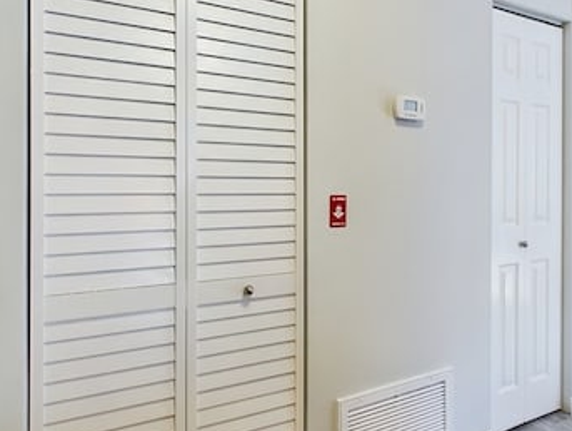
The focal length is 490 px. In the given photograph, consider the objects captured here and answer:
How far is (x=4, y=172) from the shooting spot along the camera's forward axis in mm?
1357

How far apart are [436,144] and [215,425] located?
1.42 m

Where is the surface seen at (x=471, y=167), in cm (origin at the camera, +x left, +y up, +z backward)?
(-88, 23, -226)

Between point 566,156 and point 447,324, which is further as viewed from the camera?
point 566,156

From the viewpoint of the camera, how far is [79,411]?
1.52 meters

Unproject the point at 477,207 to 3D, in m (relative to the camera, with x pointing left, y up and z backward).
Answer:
(-0.92, 0.04, -2.31)

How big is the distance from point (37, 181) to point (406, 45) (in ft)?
4.88

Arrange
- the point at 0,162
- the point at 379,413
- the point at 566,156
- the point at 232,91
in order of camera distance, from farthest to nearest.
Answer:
the point at 566,156, the point at 379,413, the point at 232,91, the point at 0,162

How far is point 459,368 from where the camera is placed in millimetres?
2313

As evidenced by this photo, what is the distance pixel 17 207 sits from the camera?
1.38 metres

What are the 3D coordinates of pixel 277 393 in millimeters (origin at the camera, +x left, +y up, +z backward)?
(25, -635, -1846)

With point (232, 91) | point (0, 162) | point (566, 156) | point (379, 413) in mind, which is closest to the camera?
point (0, 162)

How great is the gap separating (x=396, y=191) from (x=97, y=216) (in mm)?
1165

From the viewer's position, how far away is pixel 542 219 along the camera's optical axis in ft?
8.78

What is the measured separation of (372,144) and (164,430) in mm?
1251

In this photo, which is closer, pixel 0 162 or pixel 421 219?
pixel 0 162

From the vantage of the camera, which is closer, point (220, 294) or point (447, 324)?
point (220, 294)

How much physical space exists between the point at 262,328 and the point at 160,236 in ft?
1.64

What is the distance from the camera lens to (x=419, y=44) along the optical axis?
80.7 inches

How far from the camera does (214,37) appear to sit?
1.62 m

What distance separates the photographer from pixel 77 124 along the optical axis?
1.45 m

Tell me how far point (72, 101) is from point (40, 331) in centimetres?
66

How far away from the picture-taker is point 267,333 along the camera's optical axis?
1803 millimetres
